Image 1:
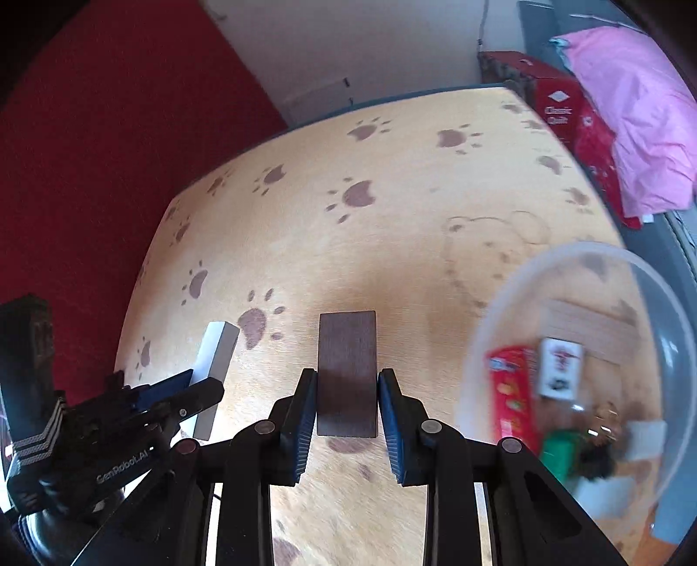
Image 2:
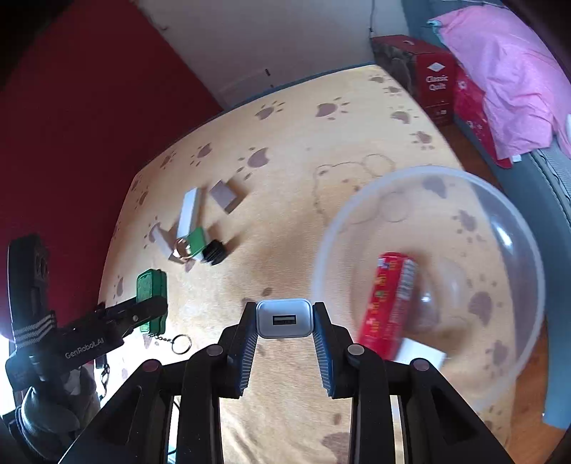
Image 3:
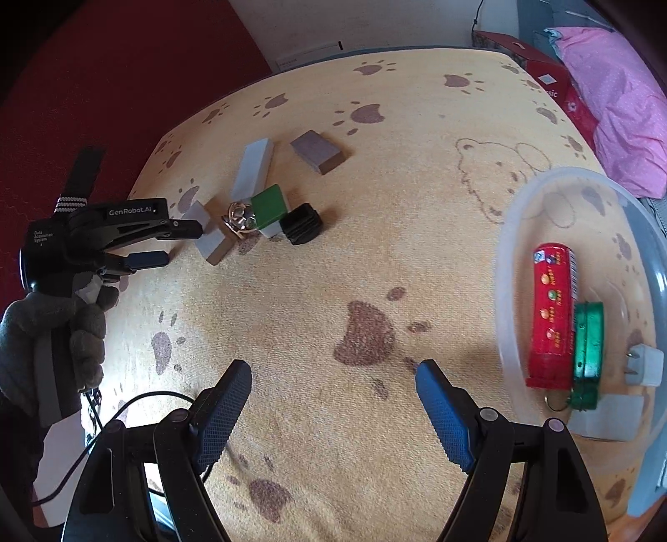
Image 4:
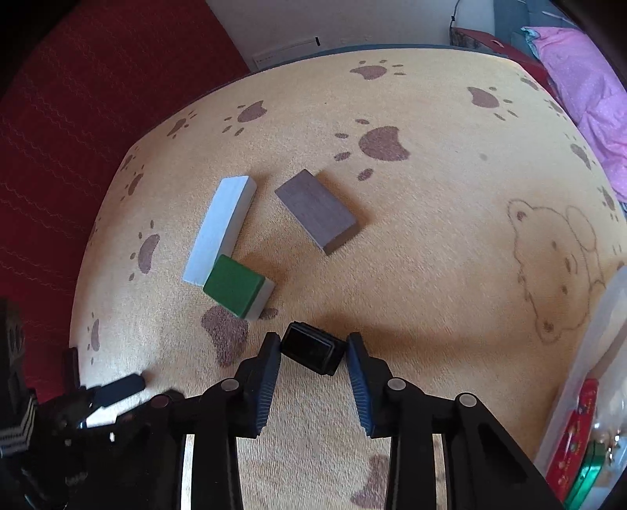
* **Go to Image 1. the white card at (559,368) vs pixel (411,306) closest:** the white card at (559,368)
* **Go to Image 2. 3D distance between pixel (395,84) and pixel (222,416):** 57.2 centimetres
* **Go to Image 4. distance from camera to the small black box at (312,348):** 11.0 centimetres
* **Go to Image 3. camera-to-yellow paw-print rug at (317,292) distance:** 18.6 centimetres
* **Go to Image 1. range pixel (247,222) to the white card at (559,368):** 38.2 centimetres
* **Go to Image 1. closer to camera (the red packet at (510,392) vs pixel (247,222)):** the red packet at (510,392)
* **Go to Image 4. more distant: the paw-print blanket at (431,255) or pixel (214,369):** pixel (214,369)
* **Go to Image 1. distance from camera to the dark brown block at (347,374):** 12.3 centimetres
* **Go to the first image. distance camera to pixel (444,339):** 19.3 centimetres
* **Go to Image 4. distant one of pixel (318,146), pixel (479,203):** pixel (318,146)
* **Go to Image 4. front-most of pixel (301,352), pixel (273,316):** pixel (301,352)
